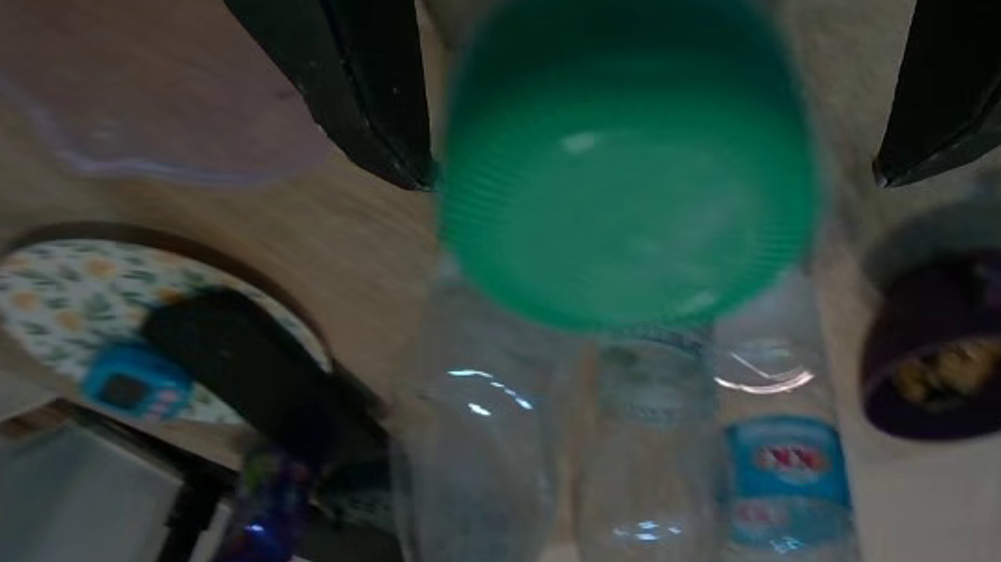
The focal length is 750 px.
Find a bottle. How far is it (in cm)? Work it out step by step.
Position in the image: (650, 505)
Opposite edges: (575, 515), (724, 524)
Apparent size = sqrt((724 - 575)^2 + (524 - 515)^2) = 149 px
Physical size ≈ 5.2 cm
Depth = focal length * physical size / apparent size = 750 * 5.2 / 149 = 26.2 cm
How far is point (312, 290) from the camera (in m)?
0.42
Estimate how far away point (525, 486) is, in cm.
22.8
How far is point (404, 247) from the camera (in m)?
0.38
